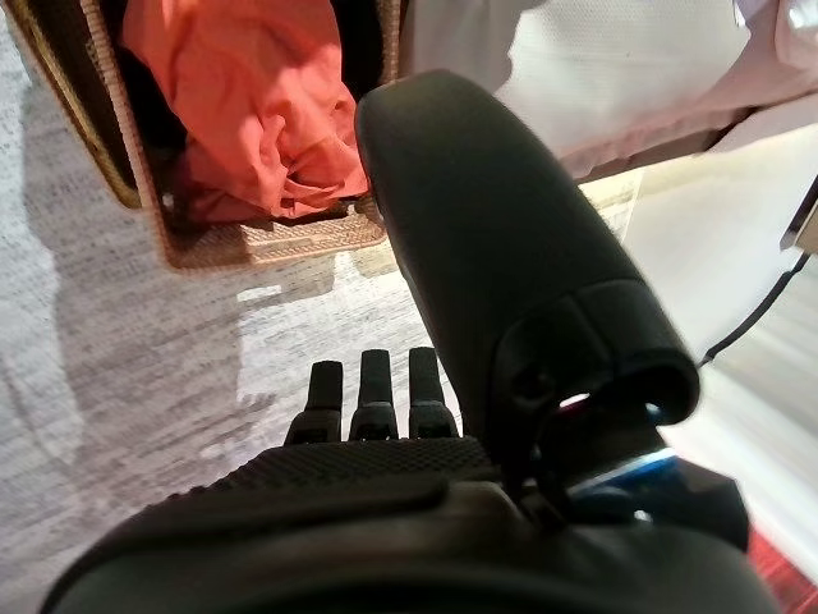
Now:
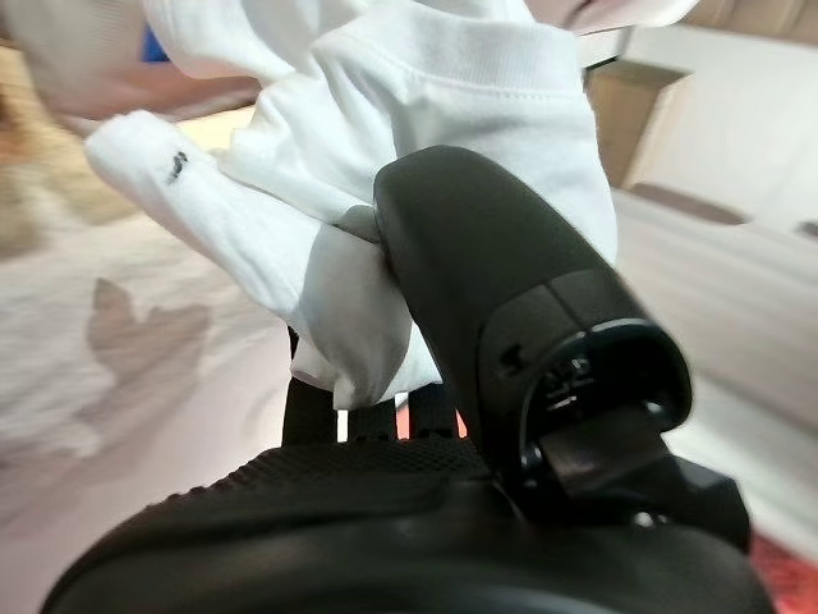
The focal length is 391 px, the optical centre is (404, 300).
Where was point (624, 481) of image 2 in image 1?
on the gripper
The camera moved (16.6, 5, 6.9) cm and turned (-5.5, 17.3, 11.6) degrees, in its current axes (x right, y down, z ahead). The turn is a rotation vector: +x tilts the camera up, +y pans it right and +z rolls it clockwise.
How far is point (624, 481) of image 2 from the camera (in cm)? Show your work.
Match in image 1: it moves with the camera, so can't triangulate
Depth: about 4.8 cm
